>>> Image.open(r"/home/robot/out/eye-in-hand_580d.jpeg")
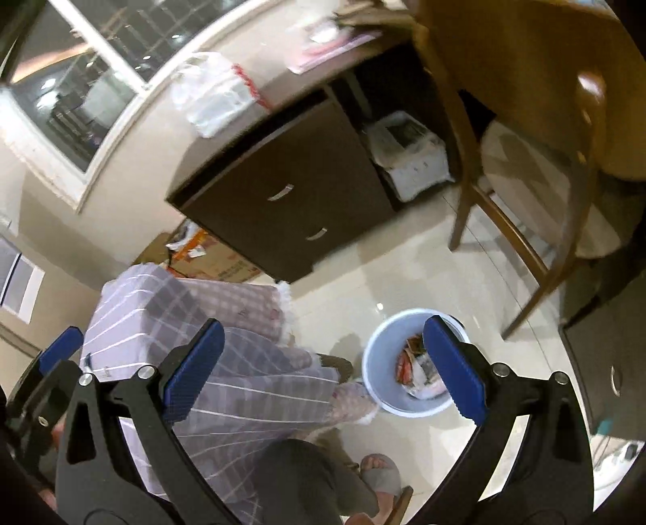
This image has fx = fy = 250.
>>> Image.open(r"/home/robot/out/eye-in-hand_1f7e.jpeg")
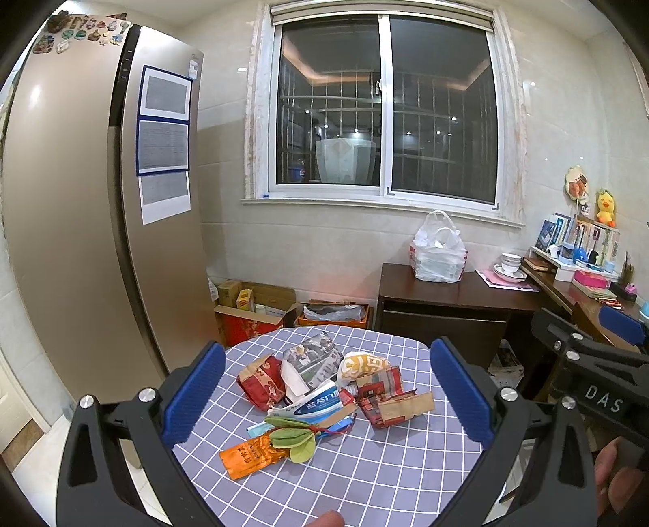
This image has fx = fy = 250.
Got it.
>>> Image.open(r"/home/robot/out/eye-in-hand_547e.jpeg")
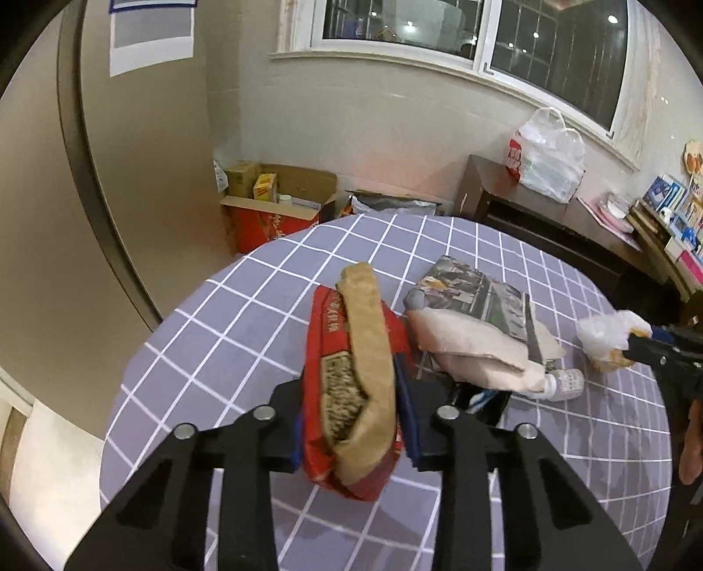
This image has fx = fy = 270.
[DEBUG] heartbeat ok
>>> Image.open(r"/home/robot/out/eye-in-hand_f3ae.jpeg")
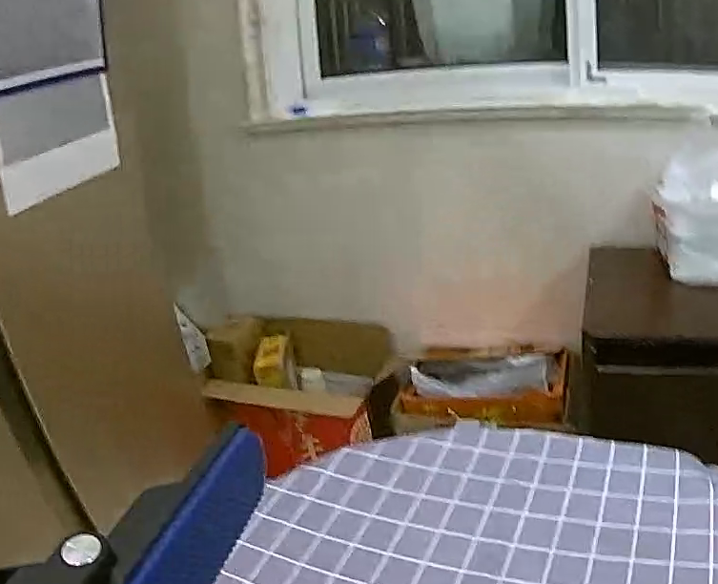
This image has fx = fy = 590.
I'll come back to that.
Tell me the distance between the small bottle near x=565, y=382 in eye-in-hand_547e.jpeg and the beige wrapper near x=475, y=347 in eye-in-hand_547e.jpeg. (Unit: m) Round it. 0.10 m
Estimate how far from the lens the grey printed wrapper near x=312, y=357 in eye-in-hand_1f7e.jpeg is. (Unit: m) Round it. 0.44 m
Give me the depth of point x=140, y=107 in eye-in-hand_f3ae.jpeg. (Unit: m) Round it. 1.53 m
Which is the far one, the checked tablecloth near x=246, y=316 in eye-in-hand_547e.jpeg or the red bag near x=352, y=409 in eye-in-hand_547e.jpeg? The checked tablecloth
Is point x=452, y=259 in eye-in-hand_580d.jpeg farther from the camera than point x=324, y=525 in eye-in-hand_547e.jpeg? Yep
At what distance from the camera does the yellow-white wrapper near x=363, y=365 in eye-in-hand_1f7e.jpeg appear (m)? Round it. 0.41 m
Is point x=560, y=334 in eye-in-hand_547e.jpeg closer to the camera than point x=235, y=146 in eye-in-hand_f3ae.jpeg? Yep
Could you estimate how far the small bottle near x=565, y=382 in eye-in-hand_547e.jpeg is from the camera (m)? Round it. 0.14 m
